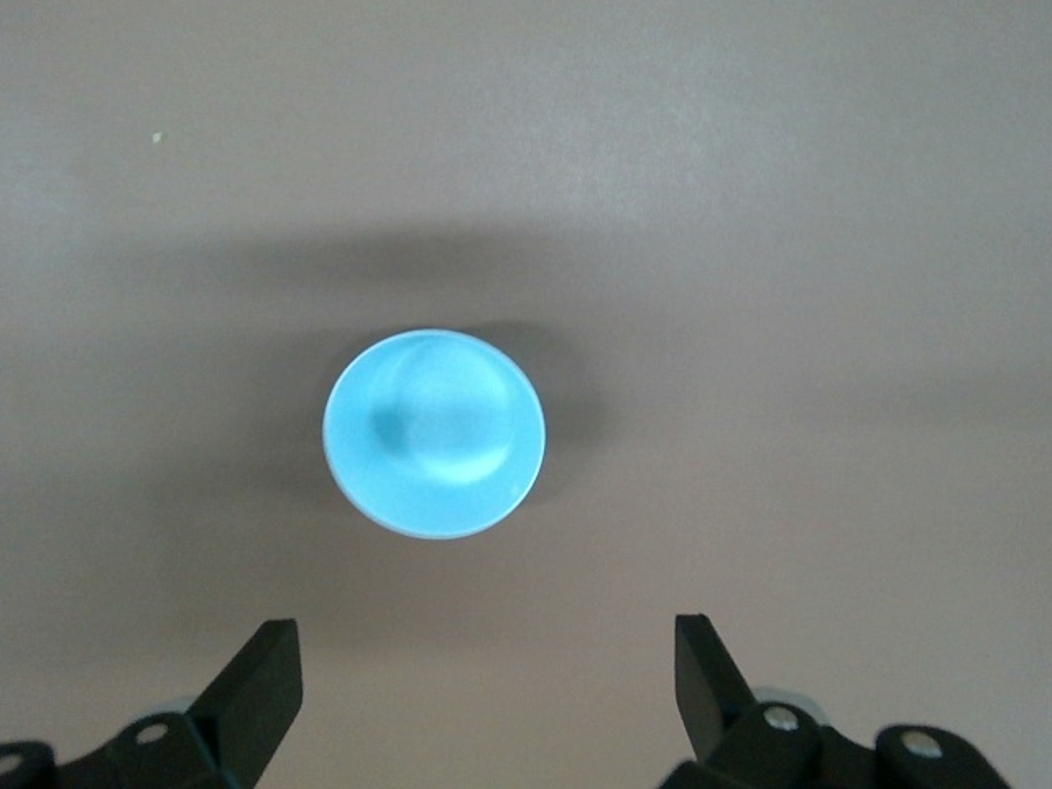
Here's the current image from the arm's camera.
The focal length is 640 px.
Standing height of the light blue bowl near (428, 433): 4 cm
